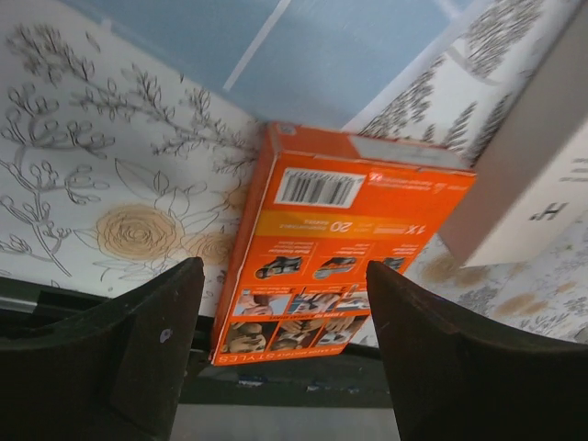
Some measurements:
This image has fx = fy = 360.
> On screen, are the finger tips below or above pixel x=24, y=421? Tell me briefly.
In the image, the finger tips are above pixel x=24, y=421.
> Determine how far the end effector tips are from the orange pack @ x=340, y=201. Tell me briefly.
approx 3.7 centimetres
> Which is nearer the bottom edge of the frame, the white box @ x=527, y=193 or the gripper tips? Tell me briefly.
The gripper tips are closer to the bottom edge than the white box @ x=527, y=193.
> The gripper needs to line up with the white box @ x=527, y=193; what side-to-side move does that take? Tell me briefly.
11.5 centimetres right to line up with the white box.
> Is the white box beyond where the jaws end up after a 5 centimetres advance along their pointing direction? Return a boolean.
False
